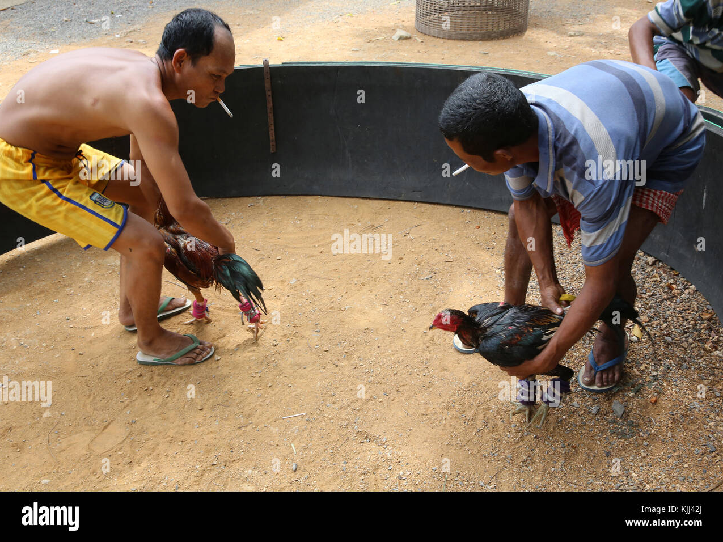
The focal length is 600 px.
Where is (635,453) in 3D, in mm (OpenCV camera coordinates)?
(1392, 927, 3060)

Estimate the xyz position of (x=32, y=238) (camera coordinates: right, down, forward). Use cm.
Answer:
(-270, -27, 495)

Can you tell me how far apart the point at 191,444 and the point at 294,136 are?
3241mm

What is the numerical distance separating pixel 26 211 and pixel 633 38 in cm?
371

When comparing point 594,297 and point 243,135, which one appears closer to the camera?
point 594,297

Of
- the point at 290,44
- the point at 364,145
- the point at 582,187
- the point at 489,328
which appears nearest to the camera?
the point at 582,187

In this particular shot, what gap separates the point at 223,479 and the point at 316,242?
2376 mm

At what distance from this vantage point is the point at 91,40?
9.67m

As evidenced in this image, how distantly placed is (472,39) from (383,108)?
16.6 feet

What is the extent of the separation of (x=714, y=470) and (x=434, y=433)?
137cm

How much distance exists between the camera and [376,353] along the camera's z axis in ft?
12.7

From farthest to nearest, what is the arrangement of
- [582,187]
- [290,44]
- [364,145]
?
[290,44], [364,145], [582,187]

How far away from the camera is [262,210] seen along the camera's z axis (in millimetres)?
5579

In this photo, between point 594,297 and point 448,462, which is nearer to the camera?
point 594,297

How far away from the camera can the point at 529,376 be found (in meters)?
2.95

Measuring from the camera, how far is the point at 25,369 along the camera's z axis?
383 cm

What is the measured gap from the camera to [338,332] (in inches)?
160

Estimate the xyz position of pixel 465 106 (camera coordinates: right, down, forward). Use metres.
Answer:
(0.40, -0.63, 2.31)

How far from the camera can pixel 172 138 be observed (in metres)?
2.96

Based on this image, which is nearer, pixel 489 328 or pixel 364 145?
pixel 489 328

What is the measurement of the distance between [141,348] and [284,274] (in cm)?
124

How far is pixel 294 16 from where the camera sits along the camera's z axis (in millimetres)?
10946

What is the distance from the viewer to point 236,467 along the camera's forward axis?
3.15 meters
